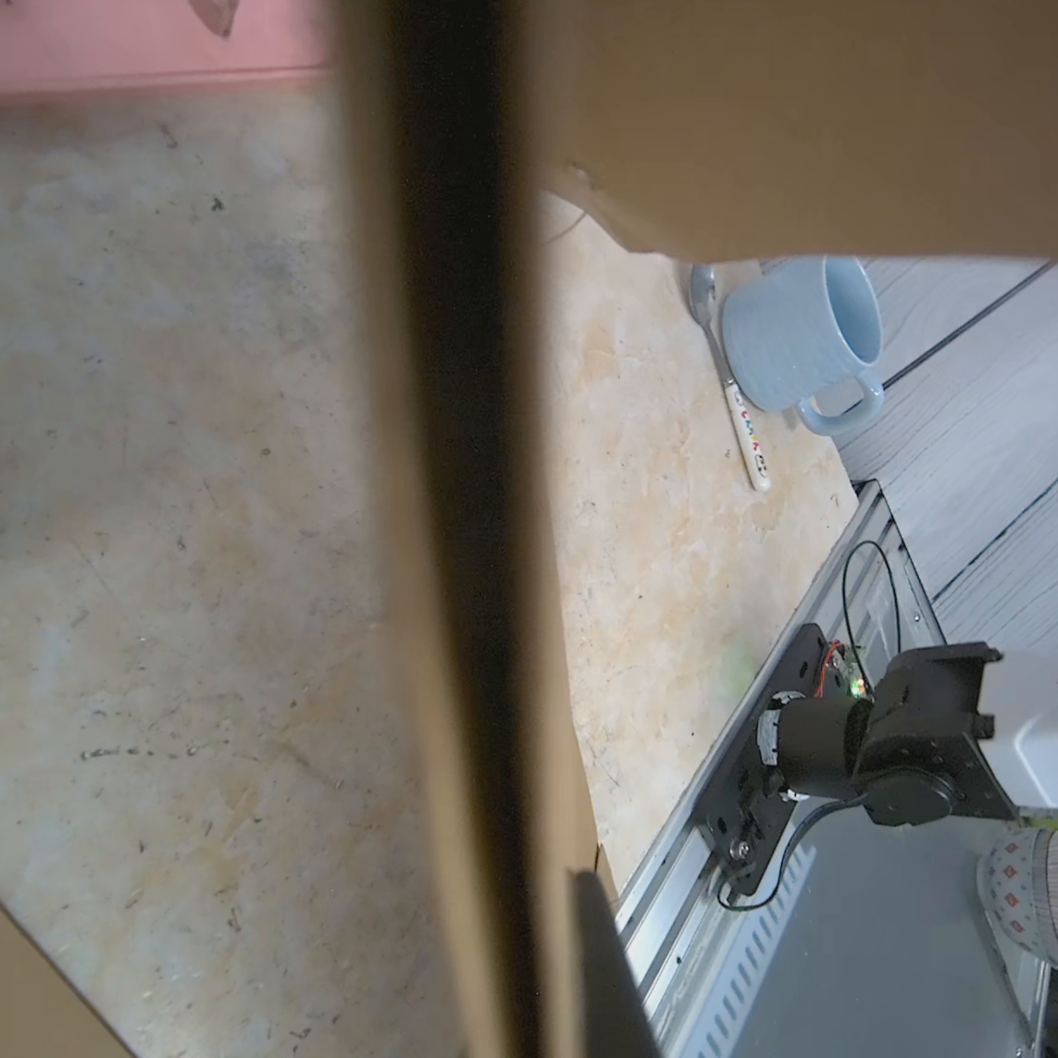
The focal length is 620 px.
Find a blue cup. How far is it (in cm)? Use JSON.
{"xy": [803, 319], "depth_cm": 45.8}
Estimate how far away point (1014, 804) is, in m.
0.325
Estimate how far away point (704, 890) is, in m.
0.385
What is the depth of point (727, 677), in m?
0.438
